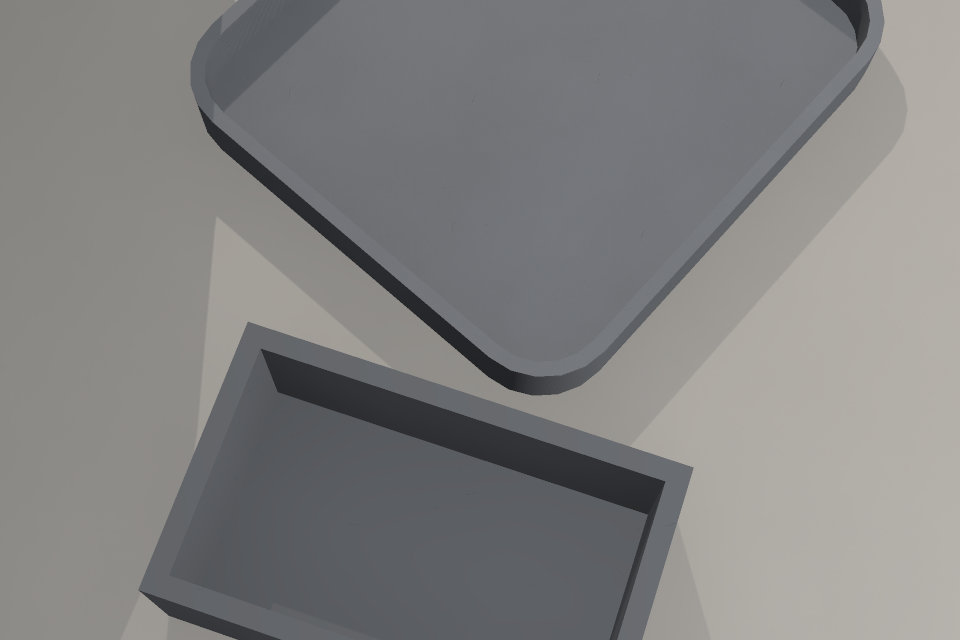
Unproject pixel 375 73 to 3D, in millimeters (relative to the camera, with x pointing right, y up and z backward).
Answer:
(-37, 87, -556)

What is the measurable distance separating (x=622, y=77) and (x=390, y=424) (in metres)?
0.152

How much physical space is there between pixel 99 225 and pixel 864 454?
269mm

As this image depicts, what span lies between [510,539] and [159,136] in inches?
7.39

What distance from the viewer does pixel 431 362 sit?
52.4 cm

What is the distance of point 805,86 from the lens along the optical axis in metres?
0.556

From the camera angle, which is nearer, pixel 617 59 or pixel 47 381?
pixel 47 381

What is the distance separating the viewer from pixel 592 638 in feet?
1.615

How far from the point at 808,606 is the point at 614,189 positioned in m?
0.154

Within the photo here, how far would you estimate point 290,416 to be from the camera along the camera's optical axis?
1.688 ft

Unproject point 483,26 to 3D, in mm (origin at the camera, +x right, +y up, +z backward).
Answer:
(1, 105, -562)

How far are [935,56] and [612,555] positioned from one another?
218mm

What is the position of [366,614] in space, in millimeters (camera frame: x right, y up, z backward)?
(-36, -92, -494)

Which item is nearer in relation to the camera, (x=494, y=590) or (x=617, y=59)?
(x=494, y=590)

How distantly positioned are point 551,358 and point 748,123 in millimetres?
112

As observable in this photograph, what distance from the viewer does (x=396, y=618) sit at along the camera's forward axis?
1.619 feet

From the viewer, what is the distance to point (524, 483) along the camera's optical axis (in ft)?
1.667

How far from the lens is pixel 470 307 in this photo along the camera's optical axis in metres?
0.528

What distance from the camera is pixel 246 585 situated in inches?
19.54

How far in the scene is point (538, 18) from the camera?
0.564 m
